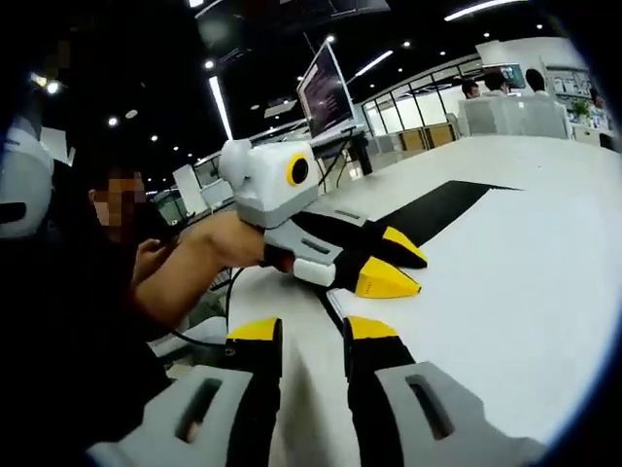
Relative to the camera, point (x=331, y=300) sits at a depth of 7 inches.
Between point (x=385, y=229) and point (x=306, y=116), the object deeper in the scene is point (x=306, y=116).
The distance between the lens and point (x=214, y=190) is 85 inches.
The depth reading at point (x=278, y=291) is 9 inches.
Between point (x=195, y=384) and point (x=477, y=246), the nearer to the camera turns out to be point (x=195, y=384).
